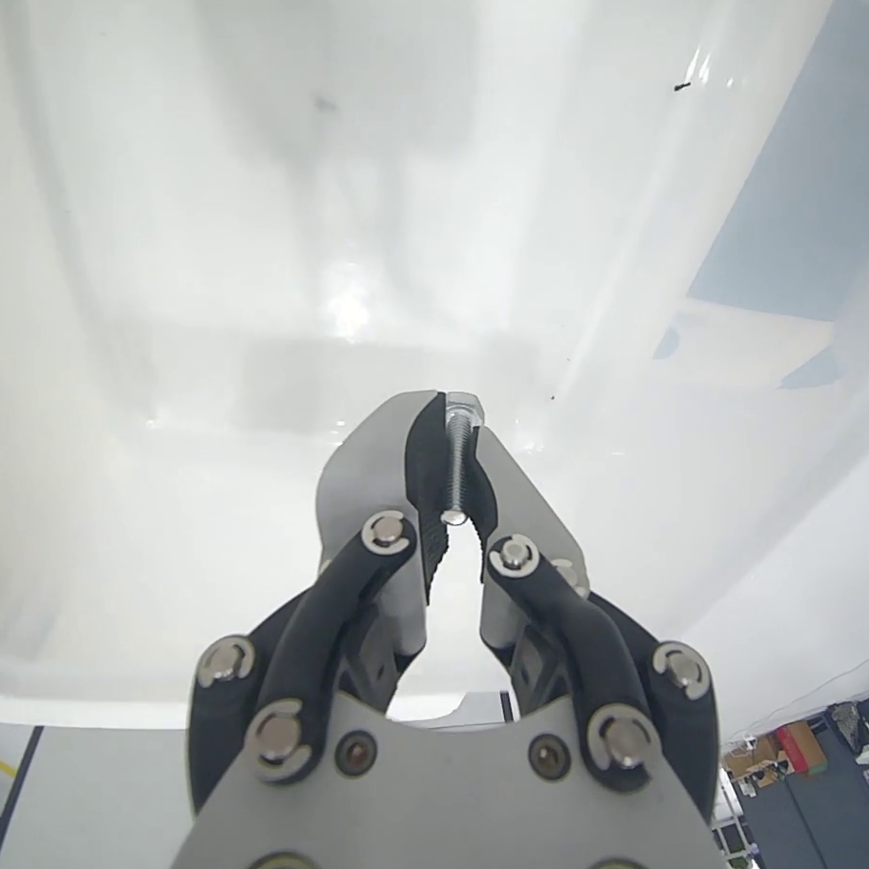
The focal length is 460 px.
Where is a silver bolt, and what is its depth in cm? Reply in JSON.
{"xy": [465, 411], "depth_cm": 13.5}
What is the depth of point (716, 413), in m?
0.213
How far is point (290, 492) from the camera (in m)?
0.213
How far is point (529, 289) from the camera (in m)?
0.161
